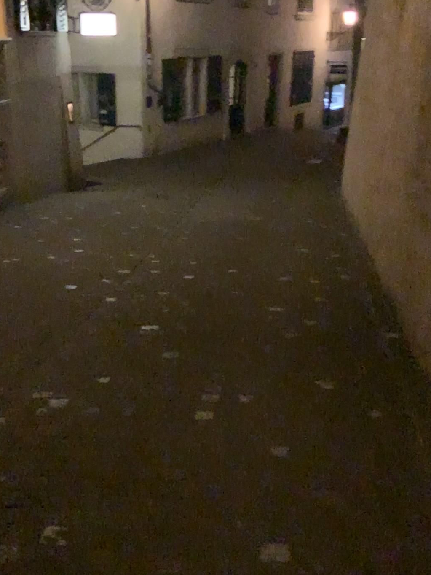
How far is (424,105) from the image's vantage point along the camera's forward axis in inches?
153

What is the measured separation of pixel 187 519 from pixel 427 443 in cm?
114

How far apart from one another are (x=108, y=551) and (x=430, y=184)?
2425 mm

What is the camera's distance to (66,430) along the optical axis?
2.98 m

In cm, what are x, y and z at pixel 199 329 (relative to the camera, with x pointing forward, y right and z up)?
(442, -11, -28)

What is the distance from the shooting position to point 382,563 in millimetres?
2113

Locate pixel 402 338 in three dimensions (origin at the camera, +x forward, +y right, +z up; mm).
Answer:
(4141, 1133, -312)

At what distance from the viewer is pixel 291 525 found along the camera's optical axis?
2302mm

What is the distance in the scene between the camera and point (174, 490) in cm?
250

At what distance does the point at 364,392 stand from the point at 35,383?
1700 mm

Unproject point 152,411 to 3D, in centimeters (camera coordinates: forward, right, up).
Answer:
(318, -30, -59)

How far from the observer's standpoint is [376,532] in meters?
2.27

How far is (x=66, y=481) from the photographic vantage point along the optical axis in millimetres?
2562

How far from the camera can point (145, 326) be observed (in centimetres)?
448

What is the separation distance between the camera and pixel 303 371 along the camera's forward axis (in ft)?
12.2
